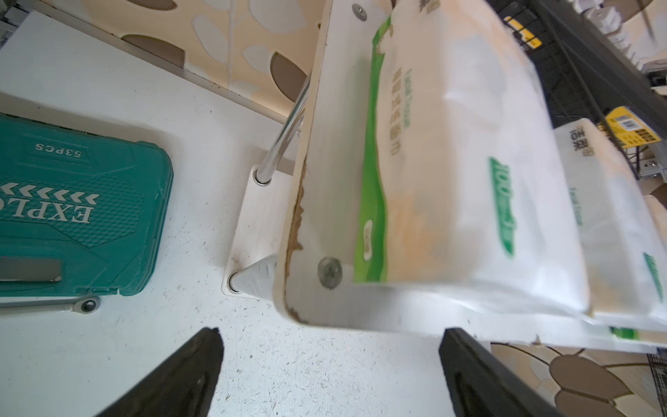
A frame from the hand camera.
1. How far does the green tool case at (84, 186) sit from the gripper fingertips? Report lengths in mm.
About 363 mm.
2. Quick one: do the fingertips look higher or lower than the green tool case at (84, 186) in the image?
Lower.
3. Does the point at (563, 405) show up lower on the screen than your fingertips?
Yes.
